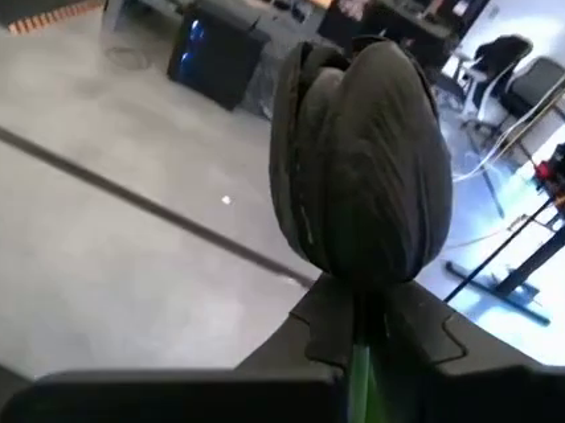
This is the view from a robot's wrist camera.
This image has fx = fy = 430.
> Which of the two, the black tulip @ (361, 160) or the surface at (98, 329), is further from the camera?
the surface at (98, 329)
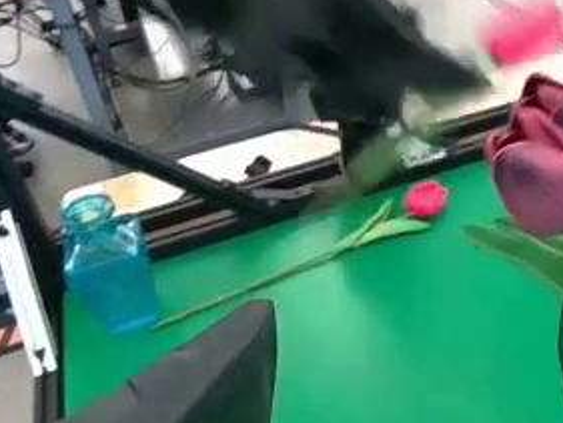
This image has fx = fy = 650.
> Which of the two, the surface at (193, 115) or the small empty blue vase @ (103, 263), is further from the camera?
the surface at (193, 115)
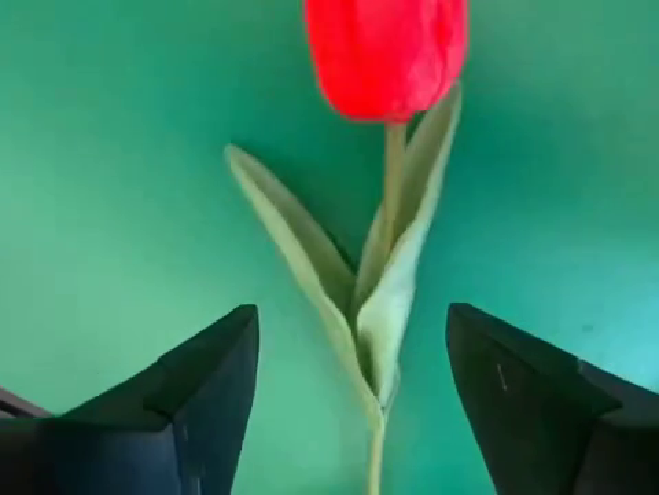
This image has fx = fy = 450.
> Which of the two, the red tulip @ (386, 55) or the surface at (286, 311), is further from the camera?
the surface at (286, 311)
